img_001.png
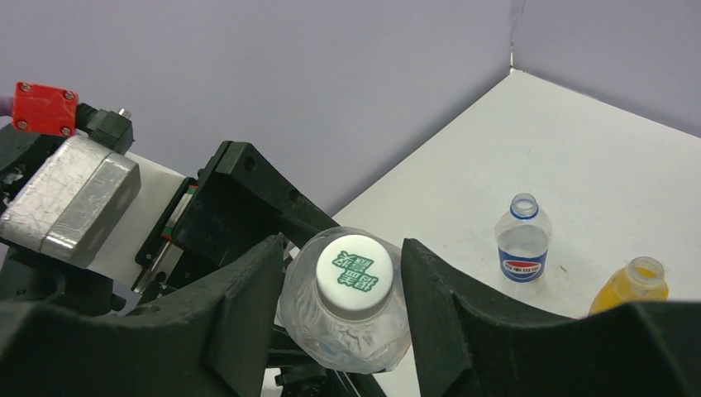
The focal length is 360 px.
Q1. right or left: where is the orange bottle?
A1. Right.

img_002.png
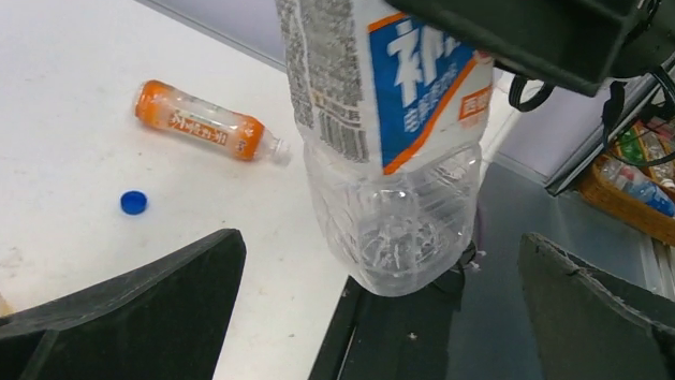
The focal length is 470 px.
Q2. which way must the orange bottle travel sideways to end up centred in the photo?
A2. Right.

